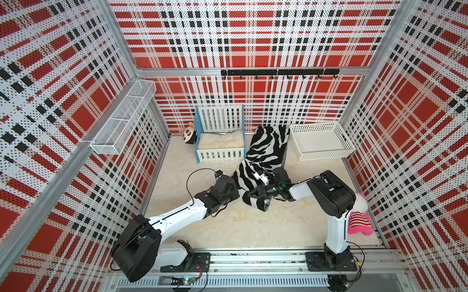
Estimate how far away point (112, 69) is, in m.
0.775
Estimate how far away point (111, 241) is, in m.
0.758
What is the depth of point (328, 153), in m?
1.052
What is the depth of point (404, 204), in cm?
74.6
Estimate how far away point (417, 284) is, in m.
0.700
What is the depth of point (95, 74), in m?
0.681
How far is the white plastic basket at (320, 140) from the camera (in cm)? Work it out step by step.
Edges: (291, 142), (349, 139)
True size ≈ 36.6 cm
Size in pixels = √((349 - 291)² + (142 - 139)²) = 58 px
Focal length ≈ 180 px
Depth = focal length · true size / size in pixels = 180 · 36.6 / 58 = 113.6 cm
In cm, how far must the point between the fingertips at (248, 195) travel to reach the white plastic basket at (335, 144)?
70.1
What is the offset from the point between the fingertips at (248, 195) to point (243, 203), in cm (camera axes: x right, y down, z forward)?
-2.6, 3.9, 0.2
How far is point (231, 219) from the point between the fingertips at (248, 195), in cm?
14.0
